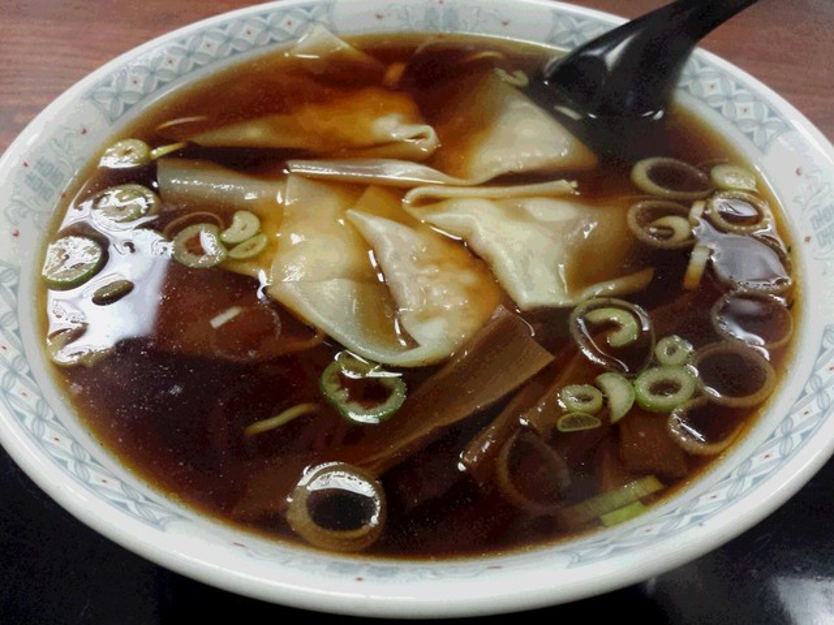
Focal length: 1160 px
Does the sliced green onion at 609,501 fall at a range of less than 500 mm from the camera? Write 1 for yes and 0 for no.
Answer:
1
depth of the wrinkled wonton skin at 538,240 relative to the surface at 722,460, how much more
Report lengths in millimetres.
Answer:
around 44 mm
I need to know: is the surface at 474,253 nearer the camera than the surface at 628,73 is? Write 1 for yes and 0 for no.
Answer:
1
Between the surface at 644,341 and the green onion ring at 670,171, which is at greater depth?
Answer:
the green onion ring at 670,171
